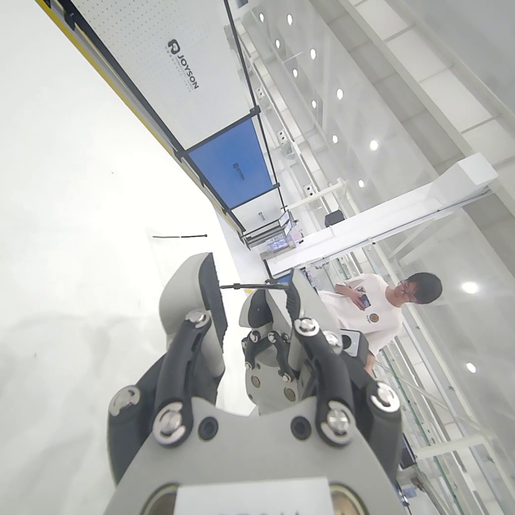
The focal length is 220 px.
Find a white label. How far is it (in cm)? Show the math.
Location: (287, 496)
Edges: (177, 496), (330, 496)
Size in pixels = 330 − 177 = 153 px
True size ≈ 3.3 cm
Distance = focal length × true size ÷ size in pixels = 220 × 3.3 ÷ 153 = 4.7 cm
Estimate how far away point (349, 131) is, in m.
4.223
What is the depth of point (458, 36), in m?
2.802
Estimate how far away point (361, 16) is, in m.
3.533
